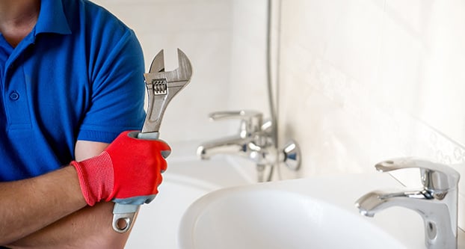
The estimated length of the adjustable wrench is 0.3 m.
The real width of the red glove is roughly 0.1 m.
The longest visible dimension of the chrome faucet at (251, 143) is 0.2 m.
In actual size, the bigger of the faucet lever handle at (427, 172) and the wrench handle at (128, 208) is the wrench handle.
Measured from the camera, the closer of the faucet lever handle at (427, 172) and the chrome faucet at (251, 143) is the faucet lever handle.
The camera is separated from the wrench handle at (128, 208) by 1.6 m.
